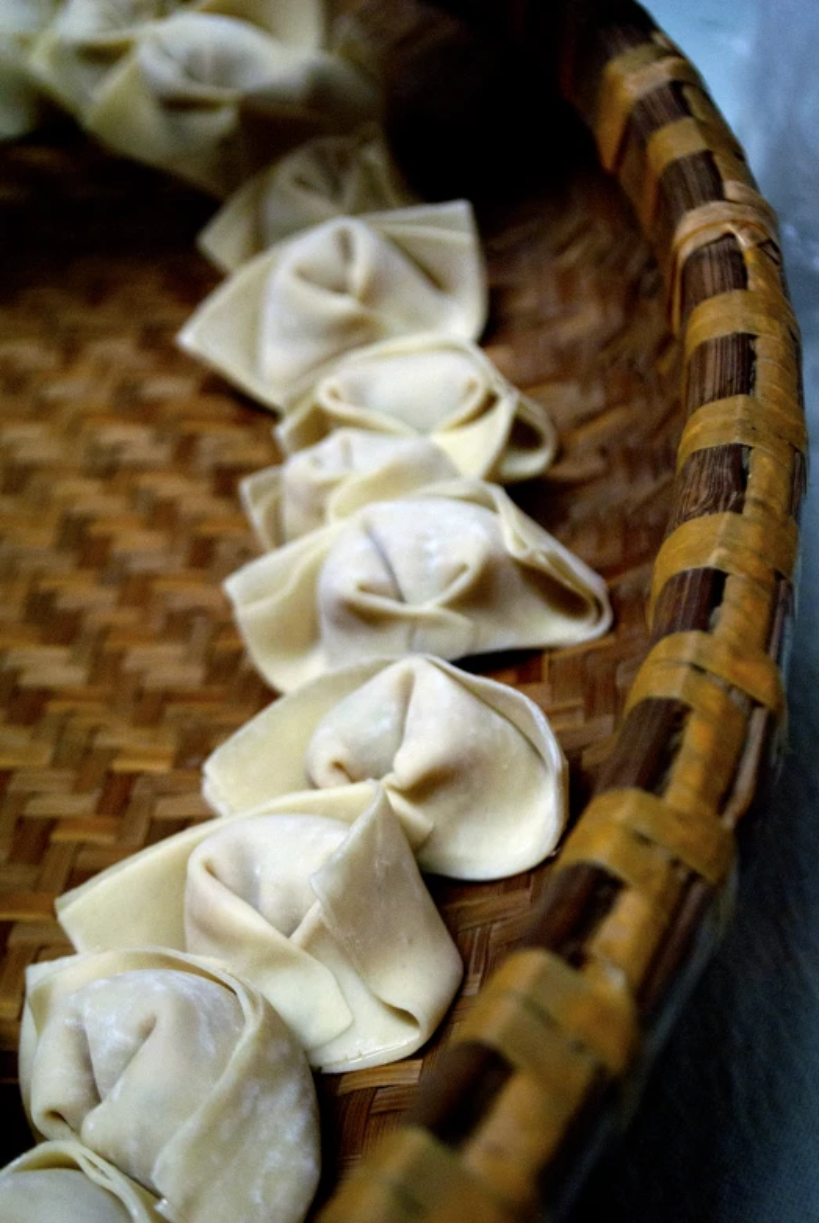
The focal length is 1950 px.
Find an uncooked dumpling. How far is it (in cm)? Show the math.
Pixel: (293, 918)
Opposite edges: (105, 871), (459, 971)
Size in pixels = √((459 - 105)² + (971 - 871)²) = 368 px
Real size ≈ 5.7 cm
Distance from the camera = focal length · real size / size in pixels = 1950 · 5.7 / 368 = 30.2 cm
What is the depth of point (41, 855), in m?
0.369
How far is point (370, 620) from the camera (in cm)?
36.0
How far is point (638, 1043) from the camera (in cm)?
22.4
